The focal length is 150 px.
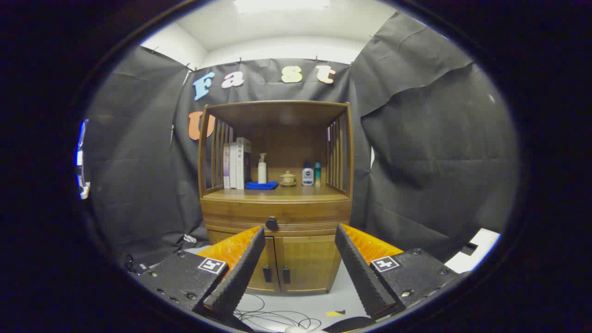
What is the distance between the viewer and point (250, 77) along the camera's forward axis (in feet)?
3.545

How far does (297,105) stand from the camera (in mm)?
495

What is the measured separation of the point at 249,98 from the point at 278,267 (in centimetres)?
135.9

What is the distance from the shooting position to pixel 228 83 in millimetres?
1049

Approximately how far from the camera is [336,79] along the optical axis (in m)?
1.139

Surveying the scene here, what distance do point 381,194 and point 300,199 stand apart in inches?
27.85

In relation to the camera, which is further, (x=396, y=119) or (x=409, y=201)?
(x=396, y=119)

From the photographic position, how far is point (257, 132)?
803 mm

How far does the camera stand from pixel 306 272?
0.483 meters

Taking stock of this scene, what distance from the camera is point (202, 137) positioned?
0.452m

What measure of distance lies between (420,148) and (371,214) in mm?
656

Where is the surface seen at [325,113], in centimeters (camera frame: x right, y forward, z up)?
(10.5, 57.6, 26.7)

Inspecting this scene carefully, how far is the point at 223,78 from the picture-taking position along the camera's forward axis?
1036 mm

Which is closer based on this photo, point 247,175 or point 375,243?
point 375,243

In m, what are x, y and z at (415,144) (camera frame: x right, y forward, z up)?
(0.608, 0.596, 0.150)

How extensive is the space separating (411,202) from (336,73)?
1404 millimetres
